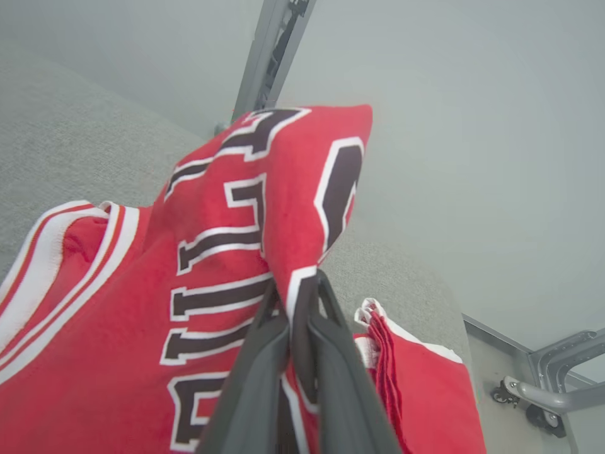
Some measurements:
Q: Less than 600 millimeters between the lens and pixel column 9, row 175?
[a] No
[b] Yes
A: [b]
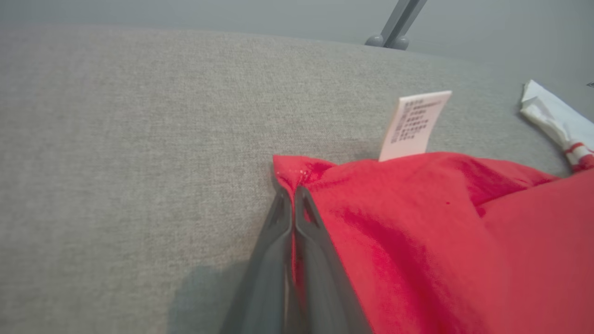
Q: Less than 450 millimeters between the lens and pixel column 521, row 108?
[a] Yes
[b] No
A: [a]
